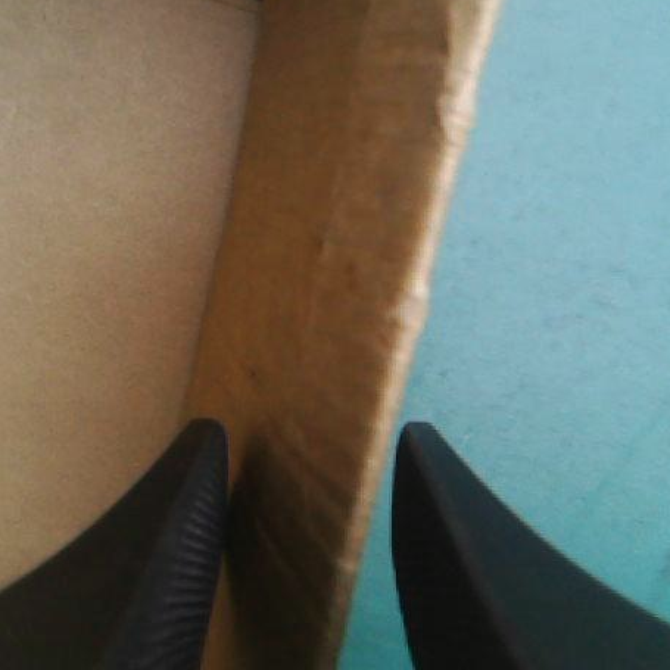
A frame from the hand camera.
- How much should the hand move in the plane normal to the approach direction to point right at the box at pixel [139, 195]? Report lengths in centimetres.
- Left 4.2 centimeters and up 3.0 centimeters.
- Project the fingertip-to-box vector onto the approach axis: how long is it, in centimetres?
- 7.2 centimeters.
